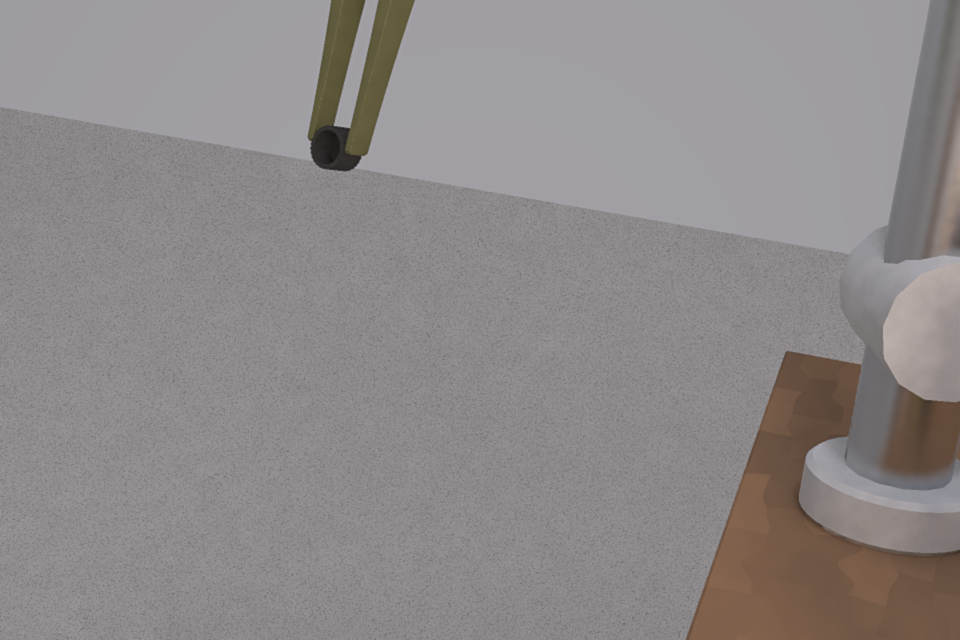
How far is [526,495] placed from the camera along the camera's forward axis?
3.26 m

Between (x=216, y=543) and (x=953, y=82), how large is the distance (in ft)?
6.81

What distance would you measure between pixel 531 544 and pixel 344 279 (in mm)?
1461

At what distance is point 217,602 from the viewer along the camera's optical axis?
2743 millimetres

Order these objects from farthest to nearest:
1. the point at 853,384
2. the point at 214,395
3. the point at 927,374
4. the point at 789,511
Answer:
the point at 214,395, the point at 853,384, the point at 789,511, the point at 927,374

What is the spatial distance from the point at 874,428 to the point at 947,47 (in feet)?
0.78

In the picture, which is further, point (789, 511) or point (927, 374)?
point (789, 511)

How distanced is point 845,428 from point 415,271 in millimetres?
3231

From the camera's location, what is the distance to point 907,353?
42.30 inches

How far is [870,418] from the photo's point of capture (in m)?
1.12

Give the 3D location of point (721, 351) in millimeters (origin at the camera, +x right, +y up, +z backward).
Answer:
(558, -73, -4173)

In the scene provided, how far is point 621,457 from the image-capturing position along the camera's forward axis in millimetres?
3483

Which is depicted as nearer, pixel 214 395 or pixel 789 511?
pixel 789 511

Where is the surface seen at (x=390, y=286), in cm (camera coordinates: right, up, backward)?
(-21.7, 8.1, -436.7)

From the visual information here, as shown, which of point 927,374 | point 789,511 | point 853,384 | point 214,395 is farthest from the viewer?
point 214,395

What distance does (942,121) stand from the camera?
1.05 metres

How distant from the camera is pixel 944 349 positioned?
107.6 cm

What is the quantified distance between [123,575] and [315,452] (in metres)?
0.62

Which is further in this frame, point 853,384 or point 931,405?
point 853,384

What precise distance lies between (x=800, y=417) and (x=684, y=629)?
156.3cm

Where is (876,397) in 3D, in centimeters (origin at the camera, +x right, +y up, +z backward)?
(24.5, -4.8, -111.5)

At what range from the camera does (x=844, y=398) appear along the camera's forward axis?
1375mm

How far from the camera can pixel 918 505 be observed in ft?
3.61
